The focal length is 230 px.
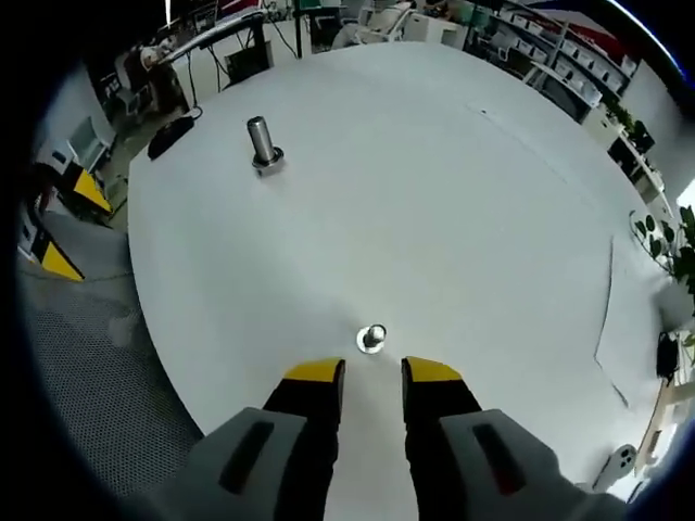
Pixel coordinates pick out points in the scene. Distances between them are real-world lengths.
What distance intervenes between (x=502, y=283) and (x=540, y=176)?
217 millimetres

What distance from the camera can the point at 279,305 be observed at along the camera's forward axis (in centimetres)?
17.1

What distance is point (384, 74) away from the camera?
1.205ft

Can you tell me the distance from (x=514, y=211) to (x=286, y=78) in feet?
1.620

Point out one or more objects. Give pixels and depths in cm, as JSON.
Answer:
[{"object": "thicker bolt", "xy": [263, 144], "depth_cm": 19.6}, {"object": "thin threaded stud", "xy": [373, 338], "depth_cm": 15.4}, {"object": "white round table", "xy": [456, 207], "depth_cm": 21.7}]

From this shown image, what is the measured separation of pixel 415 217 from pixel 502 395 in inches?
7.15

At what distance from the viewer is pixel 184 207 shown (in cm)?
21.1

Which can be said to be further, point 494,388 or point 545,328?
point 545,328

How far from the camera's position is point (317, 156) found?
0.241 meters

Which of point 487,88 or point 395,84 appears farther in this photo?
point 487,88

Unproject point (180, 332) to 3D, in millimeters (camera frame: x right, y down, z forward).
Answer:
(-169, 68, 153)

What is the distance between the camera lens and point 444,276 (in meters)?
0.186

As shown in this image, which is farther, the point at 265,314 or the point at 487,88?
the point at 487,88

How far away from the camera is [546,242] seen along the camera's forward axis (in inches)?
8.15

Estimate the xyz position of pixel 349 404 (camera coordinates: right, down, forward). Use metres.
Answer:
(-0.011, 0.105, 0.142)

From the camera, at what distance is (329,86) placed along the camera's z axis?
0.331 meters

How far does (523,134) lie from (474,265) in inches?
13.25

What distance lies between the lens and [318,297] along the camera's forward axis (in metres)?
0.175
